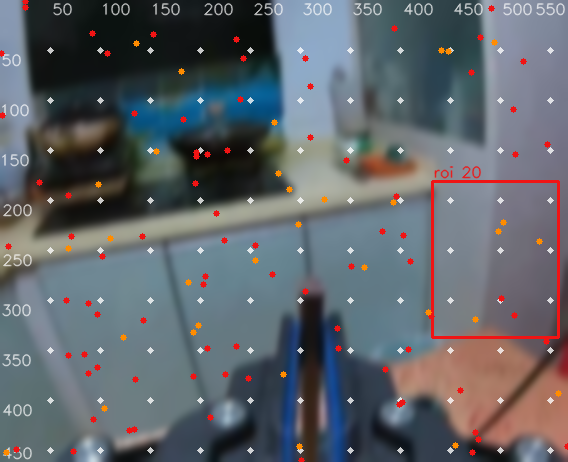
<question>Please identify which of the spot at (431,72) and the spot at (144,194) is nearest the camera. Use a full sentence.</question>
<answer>Depth-wise, of the spot at (431,72) and the spot at (144,194), the nearer is the spot at (431,72).</answer>
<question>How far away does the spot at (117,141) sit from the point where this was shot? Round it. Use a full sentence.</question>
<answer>From the lens, the spot at (117,141) is about 1.2 meters away.</answer>
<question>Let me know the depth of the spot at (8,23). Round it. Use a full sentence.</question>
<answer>The spot at (8,23) appears at a camera distance of 1.2 meters.</answer>
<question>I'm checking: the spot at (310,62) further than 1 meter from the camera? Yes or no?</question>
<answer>yes</answer>
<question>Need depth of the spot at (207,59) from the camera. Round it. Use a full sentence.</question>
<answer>Seen from the camera, the spot at (207,59) lies at a depth of 1.4 meters.</answer>
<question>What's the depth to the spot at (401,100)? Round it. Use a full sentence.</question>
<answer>Relative to the camera, the spot at (401,100) sits at a depth of 1.3 meters.</answer>
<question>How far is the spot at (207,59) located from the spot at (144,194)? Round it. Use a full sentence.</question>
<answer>The direct distance between the spot at (207,59) and the spot at (144,194) works out to 0.5 meters.</answer>
